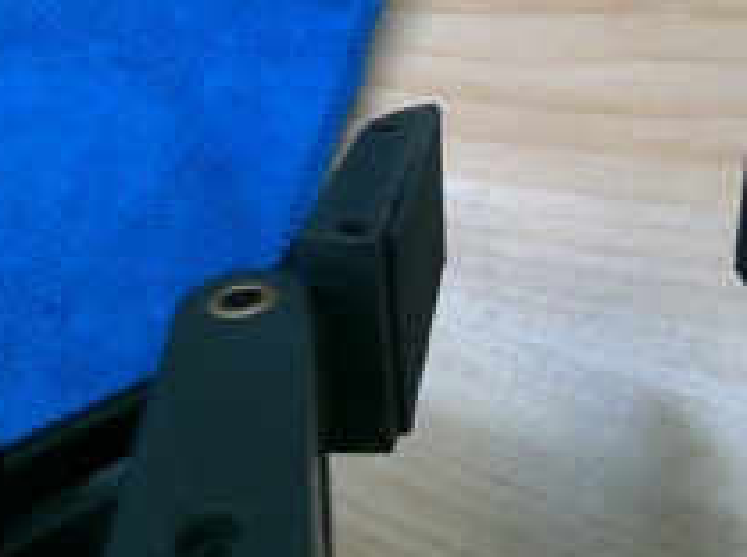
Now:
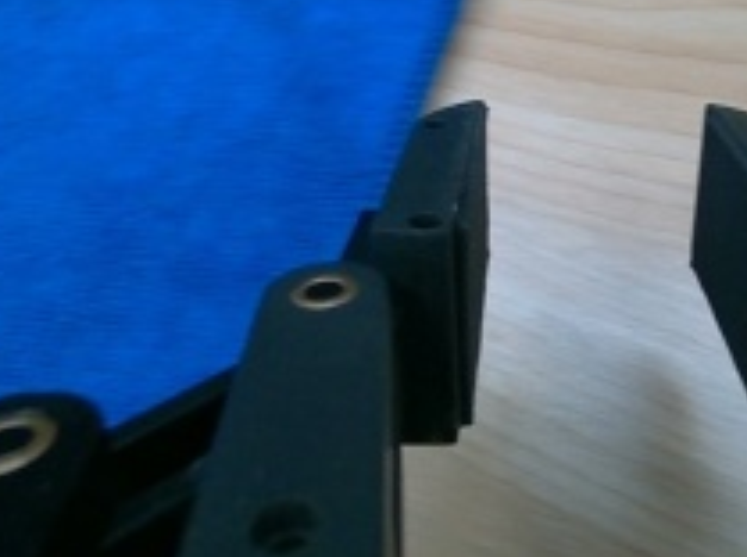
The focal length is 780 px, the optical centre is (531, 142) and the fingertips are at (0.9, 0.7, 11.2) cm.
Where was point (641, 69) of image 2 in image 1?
[550, 127]
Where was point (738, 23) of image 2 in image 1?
[645, 75]
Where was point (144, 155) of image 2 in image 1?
[24, 241]
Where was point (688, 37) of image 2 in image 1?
[596, 92]
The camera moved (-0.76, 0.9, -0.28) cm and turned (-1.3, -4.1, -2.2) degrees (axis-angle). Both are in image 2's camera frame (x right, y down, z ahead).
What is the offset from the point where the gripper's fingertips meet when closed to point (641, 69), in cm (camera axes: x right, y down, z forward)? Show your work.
In image 1: (550, 127)
Lens distortion: small
Corrected for the turn = (550, 127) rotated by (1.3, 4.1, 2.2) degrees = (607, 111)
Disparity in y = 111 - 69 = 42 px
Pixels from centre = 111 - 142 = -31 px
Depth = (focal length * move down - pixels from centre * move ahead) / disparity = (780 * 0.9 - (-31) * (-0.28)) / 42 = (702 - 8.68) / 42 = 693.32 / 42 = 16.5 cm
Right of the camera = (x - centre x) * depth / focal length = (641 - 531) * 16.5 / 780 = 2.3 cm
Down from the camera = (y - centre y) * depth / focal length = (69 - 142) * 16.5 / 780 = -1.5 cm
From the fingertips = (right, down, depth) - fingertips = (2.3, -1.5, 16.5) - (0.9, 0.7, 11.2) = (1.4, -2.2, 5.3) cm
Between the fingers? no
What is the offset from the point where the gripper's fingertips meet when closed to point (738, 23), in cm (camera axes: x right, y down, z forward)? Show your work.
In image 1: (645, 75)
Lens distortion: small
Corrected for the turn = (645, 75) rotated by (1.3, 4.1, 2.2) degrees = (706, 62)
Disparity in y = 62 - 23 = 39 px
Pixels from centre = 62 - 142 = -80 px
Depth = (focal length * move down - pixels from centre * move ahead) / disparity = (780 * 0.9 - (-80) * (-0.28)) / 39 = (702 - 22.4) / 39 = 679.6 / 39 = 17.4 cm
Right of the camera = (x - centre x) * depth / focal length = (738 - 531) * 17.4 / 780 = 4.6 cm
Down from the camera = (y - centre y) * depth / focal length = (23 - 142) * 17.4 / 780 = -2.7 cm
From the fingertips = (right, down, depth) - fingertips = (4.6, -2.7, 17.4) - (0.9, 0.7, 11.2) = (3.7, -3.4, 6.2) cm
Between the fingers? no
